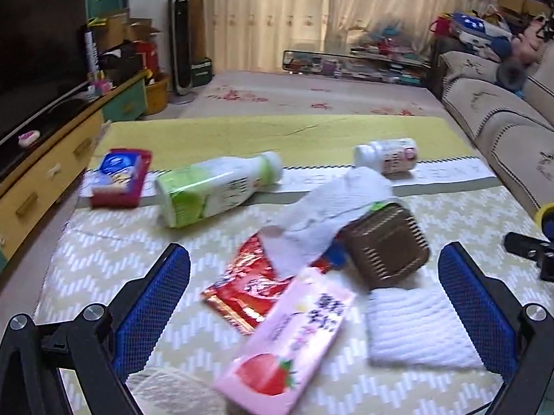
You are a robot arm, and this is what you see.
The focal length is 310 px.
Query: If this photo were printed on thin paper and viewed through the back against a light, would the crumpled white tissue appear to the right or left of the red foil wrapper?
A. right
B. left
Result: B
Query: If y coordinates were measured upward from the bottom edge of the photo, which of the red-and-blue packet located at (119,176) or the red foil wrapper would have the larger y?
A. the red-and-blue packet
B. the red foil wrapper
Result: A
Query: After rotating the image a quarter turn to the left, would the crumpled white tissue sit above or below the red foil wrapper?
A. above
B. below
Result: A
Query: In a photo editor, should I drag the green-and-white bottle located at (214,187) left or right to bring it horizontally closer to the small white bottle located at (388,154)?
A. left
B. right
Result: B
